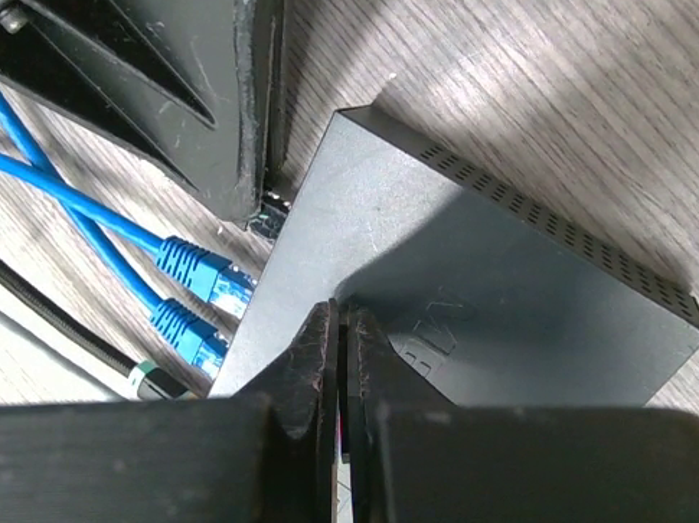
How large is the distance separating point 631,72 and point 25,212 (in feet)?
0.712

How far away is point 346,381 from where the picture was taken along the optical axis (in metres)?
0.099

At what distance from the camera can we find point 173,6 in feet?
0.361

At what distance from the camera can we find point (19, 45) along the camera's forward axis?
11.8 cm

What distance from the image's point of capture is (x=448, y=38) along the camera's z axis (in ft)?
0.475

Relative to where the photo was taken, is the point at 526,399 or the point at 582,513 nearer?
the point at 582,513

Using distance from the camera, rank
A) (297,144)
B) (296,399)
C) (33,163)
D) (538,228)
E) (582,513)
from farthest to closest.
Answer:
(33,163) > (297,144) > (538,228) > (296,399) > (582,513)

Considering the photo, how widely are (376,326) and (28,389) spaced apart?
208 mm

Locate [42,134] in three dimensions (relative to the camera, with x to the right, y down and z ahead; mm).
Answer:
(-113, -47, 206)

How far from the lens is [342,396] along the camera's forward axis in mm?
96

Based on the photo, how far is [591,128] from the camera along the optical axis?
139mm

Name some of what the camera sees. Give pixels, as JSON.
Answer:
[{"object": "small dark plug", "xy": [273, 216]}]

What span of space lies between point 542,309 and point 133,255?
0.482 ft

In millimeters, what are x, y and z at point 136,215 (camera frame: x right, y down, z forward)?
(-76, -16, 202)

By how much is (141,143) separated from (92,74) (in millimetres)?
20

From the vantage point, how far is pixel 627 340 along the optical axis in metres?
0.128

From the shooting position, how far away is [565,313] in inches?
5.16

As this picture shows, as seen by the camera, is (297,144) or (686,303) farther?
(297,144)
